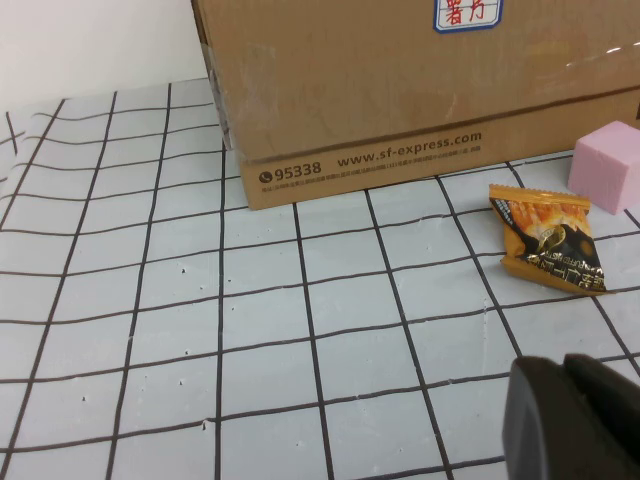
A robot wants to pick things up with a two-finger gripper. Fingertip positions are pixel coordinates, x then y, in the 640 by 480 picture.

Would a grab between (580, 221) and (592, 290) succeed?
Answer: No

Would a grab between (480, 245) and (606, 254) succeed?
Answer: Yes

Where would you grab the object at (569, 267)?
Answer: [[474, 237], [604, 249]]

